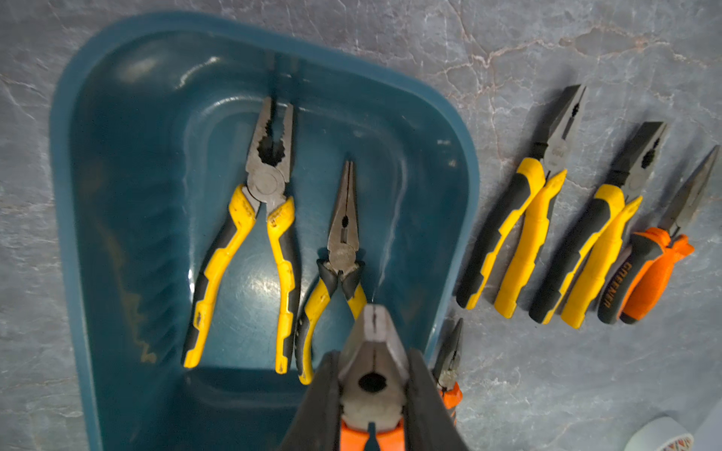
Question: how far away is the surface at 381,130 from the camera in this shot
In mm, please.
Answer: 161 mm or so.

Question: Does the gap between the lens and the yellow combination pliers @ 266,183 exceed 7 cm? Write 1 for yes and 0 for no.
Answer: 1

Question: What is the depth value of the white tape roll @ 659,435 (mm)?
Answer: It's roughly 354 mm from the lens.

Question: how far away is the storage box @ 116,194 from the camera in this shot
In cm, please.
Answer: The camera is 10.7 cm from the storage box @ 116,194.

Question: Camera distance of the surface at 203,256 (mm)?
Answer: Around 165 mm.

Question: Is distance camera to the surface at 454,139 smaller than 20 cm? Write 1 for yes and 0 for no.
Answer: 1

